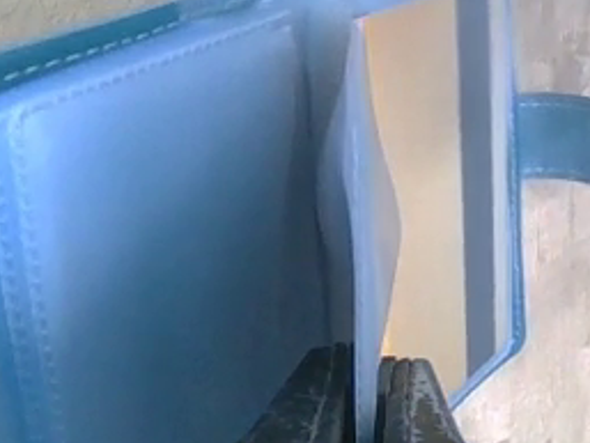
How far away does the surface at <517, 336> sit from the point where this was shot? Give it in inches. approx. 8.9 inches
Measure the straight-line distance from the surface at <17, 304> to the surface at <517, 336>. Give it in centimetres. approx. 14.2 centimetres
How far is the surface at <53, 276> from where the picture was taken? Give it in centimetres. approx. 11.4 centimetres
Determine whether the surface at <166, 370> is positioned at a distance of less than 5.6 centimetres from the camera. no
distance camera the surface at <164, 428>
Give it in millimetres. approx. 129 millimetres
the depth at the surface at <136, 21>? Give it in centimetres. approx. 12.6 centimetres
